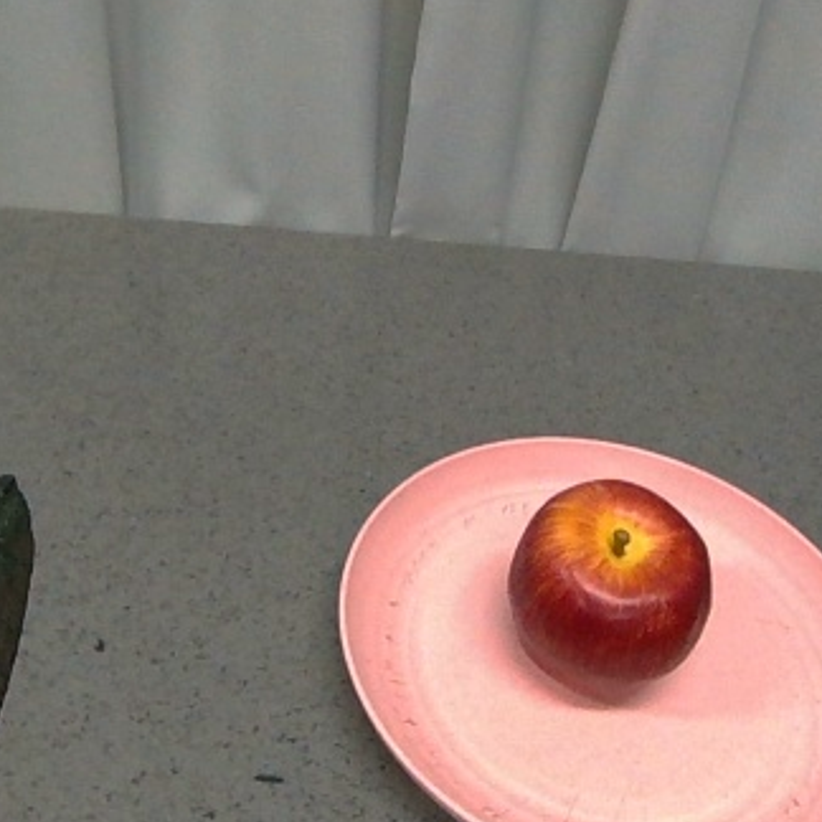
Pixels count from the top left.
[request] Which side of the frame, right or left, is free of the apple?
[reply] left
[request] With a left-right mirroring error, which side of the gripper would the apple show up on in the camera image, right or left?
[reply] left
